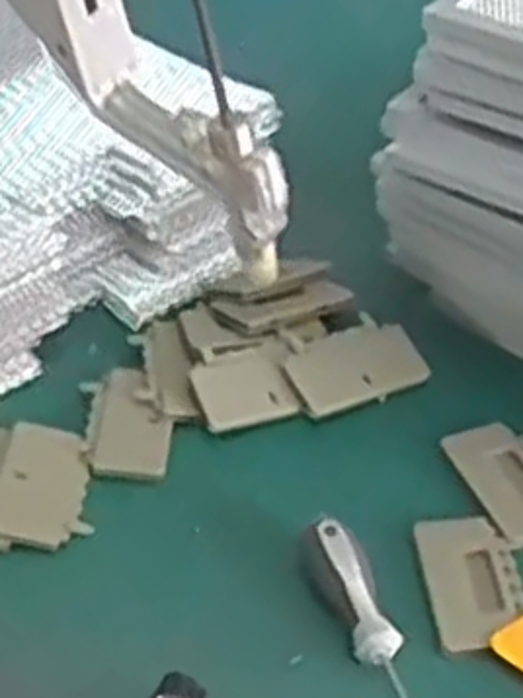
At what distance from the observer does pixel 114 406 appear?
0.757 m

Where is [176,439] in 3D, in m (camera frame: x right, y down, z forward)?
(-0.049, 0.052, 0.745)

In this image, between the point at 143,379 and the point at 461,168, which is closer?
the point at 461,168

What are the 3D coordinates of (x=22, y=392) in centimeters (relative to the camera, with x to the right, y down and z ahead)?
(-14.8, 2.7, 79.8)

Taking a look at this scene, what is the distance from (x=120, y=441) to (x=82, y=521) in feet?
0.197

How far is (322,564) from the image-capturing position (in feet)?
2.174

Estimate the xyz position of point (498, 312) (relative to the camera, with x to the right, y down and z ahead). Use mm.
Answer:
(139, -20, 776)

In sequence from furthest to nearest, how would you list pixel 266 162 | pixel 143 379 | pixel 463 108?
pixel 143 379 → pixel 463 108 → pixel 266 162

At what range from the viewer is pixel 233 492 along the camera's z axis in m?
0.718

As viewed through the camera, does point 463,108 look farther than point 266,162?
Yes

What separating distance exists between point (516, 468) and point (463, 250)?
12.7 cm

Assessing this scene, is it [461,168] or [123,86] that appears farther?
[461,168]

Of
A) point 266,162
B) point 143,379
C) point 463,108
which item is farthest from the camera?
point 143,379

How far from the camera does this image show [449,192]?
2.318 ft

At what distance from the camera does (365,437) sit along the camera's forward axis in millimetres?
746

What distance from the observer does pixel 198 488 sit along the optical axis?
2.367 ft

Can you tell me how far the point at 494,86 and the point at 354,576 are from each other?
0.251 m

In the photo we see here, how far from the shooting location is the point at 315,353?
780 millimetres

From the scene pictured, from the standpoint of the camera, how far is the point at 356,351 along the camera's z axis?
78.1 cm

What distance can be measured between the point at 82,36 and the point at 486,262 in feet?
1.367

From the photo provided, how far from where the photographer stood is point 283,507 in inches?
27.87

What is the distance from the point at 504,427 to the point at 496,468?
3.5cm

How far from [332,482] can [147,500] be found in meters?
0.104
